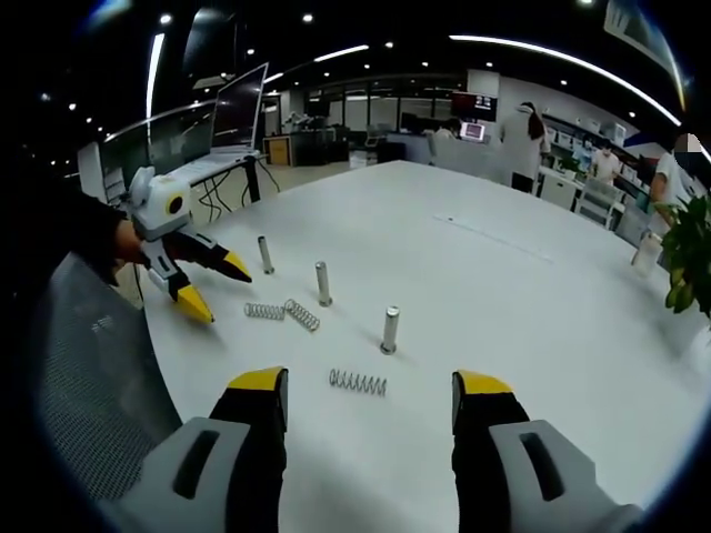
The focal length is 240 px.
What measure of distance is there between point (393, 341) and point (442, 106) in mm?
5736

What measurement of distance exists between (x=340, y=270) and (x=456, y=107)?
3.452m

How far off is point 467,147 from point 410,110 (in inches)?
177.42

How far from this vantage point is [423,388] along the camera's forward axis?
0.198 meters

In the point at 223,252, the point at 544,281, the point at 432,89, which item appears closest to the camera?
the point at 223,252

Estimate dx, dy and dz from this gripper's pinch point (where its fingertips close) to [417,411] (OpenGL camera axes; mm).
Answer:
(43, -62, -53)

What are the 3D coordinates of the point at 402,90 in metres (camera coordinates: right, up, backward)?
(0.912, 4.316, -4.338)

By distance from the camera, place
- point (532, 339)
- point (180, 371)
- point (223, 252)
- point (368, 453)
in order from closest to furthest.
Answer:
1. point (368, 453)
2. point (180, 371)
3. point (532, 339)
4. point (223, 252)

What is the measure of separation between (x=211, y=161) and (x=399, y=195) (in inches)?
21.38

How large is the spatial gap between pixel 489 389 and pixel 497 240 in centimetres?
44.0

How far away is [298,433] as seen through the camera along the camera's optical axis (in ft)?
0.525

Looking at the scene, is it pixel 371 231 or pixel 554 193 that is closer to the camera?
pixel 371 231

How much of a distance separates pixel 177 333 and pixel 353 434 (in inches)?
10.12

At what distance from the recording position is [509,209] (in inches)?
23.97

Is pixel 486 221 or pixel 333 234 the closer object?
pixel 333 234

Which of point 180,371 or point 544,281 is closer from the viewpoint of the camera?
point 180,371

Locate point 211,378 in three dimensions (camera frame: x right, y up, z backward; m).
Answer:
(-0.162, -0.113, -0.193)

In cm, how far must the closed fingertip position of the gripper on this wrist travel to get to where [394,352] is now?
11.3

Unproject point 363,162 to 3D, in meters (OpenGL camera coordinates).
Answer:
(-0.011, 2.376, -4.746)

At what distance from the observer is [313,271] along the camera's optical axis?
1.136ft

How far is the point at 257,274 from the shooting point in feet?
1.110

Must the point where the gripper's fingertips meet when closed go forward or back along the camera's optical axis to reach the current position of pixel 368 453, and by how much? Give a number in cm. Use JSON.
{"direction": "forward", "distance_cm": 2.3}

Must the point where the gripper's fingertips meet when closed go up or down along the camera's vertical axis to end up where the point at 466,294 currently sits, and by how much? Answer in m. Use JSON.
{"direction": "up", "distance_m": 0.030}

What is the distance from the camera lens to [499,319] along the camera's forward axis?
0.264 meters

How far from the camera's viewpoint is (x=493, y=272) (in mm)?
346

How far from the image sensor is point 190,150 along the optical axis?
3913 millimetres

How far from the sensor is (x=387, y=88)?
4.416 metres
